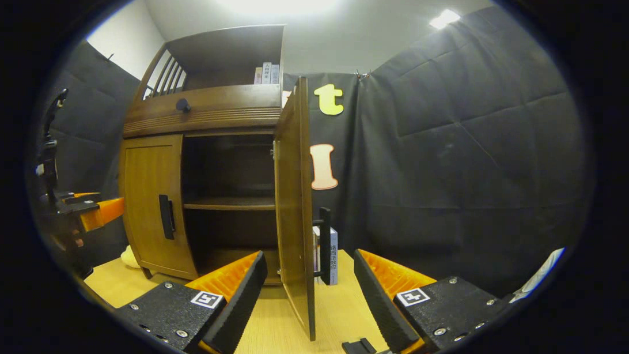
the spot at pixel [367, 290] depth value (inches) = 4.1
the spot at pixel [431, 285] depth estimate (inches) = 2.8
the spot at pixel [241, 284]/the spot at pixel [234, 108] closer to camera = spot at pixel [241, 284]
